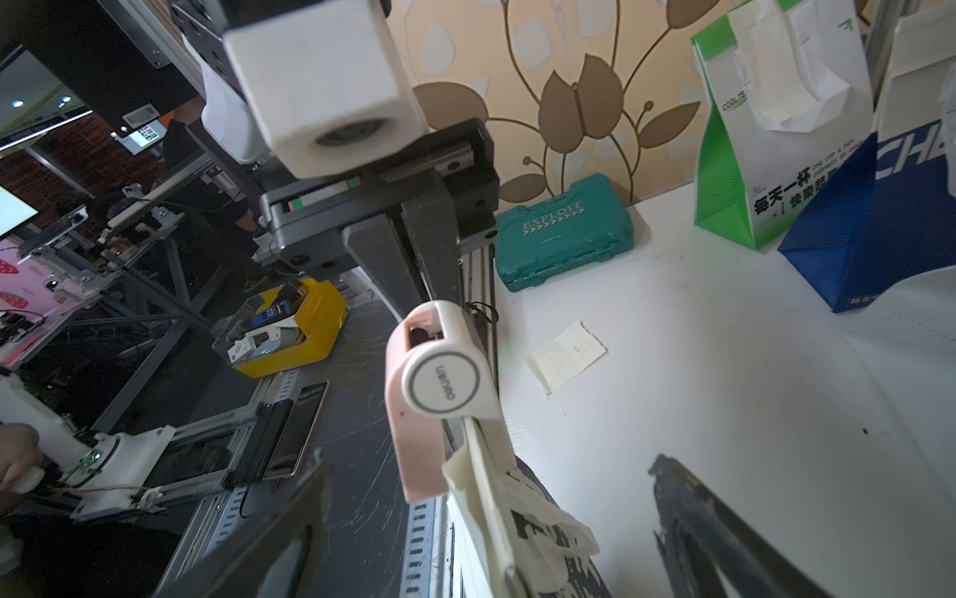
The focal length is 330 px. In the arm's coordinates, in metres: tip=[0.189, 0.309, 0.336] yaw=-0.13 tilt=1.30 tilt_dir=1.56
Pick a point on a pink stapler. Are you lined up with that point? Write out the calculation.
Pink stapler: at (439, 382)
Where the gripper would land if lowered vertically: (487, 483)
Error right in the image ≈ -0.006 m
Error up in the image ≈ 0.020 m
Image right, in the arm's axes = (cos(yaw), sin(yaw)) = (cos(-0.13), sin(-0.13)) = (0.992, -0.130)
Image up, in the arm's axes = (-sin(yaw), cos(yaw)) = (0.130, 0.992)
Move = error right × image right + error up × image up = -0.006 × (0.992, -0.130) + 0.020 × (0.130, 0.992) = (-0.003, 0.021) m
New position = tip + move = (0.189, 0.309) + (-0.003, 0.021) = (0.186, 0.330) m
Distance to move = √((-0.003)² + 0.021²) = 0.021 m
Lined up (within 0.02 m)? 0.021 ≥ 0.02, so no
